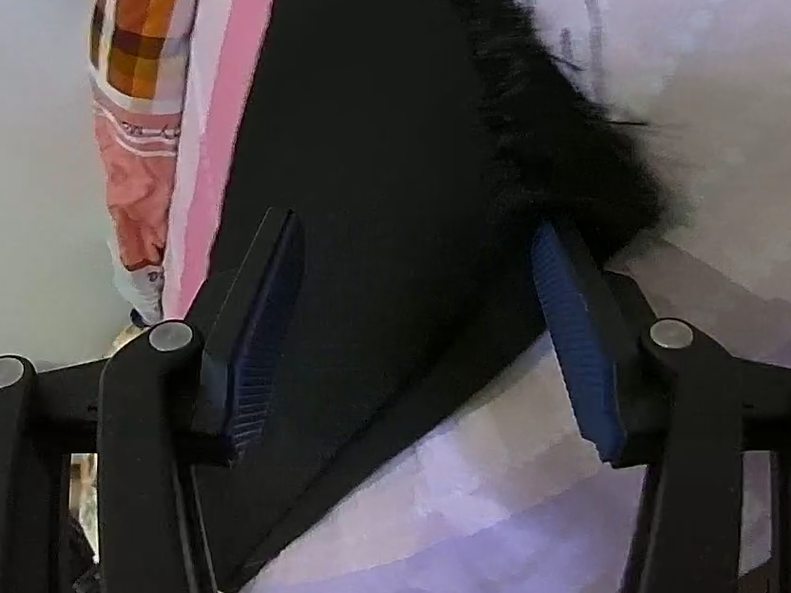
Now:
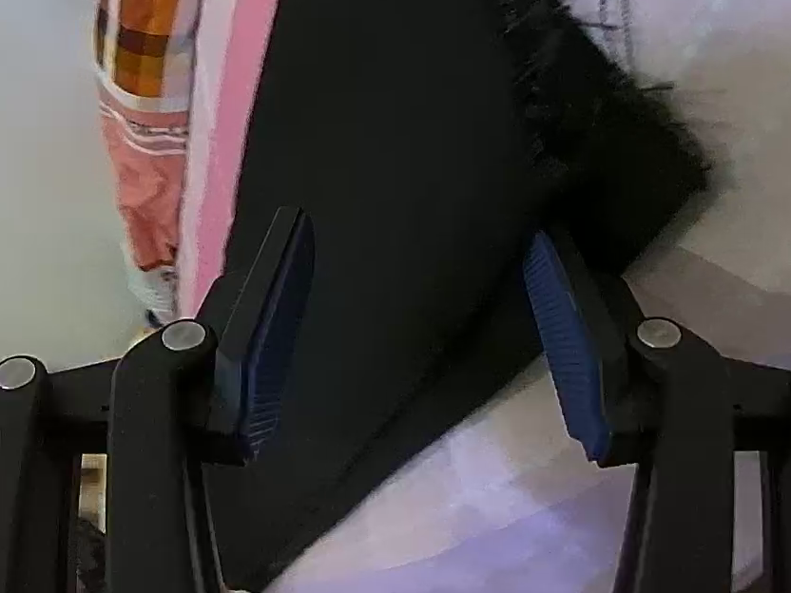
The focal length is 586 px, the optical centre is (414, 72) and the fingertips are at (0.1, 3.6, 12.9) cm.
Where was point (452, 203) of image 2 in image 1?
[431, 216]
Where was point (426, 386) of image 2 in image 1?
[401, 393]
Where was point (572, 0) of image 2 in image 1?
[544, 32]
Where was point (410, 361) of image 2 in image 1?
[387, 368]
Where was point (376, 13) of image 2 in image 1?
[365, 31]
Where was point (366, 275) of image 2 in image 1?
[349, 280]
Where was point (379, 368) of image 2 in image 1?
[359, 370]
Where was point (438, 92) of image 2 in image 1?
[420, 111]
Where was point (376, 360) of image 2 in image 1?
[356, 363]
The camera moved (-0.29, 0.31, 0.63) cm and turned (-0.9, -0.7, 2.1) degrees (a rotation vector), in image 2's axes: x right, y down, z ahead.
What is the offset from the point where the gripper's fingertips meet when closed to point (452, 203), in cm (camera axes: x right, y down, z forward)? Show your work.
Same point in image 1: (431, 216)
Lens distortion: small
Without the rotation = (431, 216) rotated by (0.9, 0.7, -2.1) degrees = (443, 205)
Disparity in x = 443 - 452 = -9 px, too small to triangulate
Estimated depth ~ 14.8 cm
Right of the camera = (x - centre x) * depth / focal length = (452 - 414) * 14.8 / 586 = 1.0 cm
Down from the camera = (y - centre y) * depth / focal length = (203 - 72) * 14.8 / 586 = 3.3 cm
Offset = (right, down, depth) - fingertips = (1.0, 3.3, 14.8) - (0.1, 3.6, 12.9) = (0.9, -0.3, 1.9) cm
Would the fingertips close on that exact spot? no
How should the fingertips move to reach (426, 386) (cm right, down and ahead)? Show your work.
Same point in image 1: (401, 393)
Lens distortion: too large to triangulate
Estimated depth ~ 16.3 cm
Right of the camera ~ 0.4 cm
Down from the camera ~ 9.7 cm
Offset = (right, down, depth) - fingertips = (0.4, 9.7, 16.3) - (0.1, 3.6, 12.9) = (0.3, 6.1, 3.4) cm
Would the fingertips close on that exact spot? no
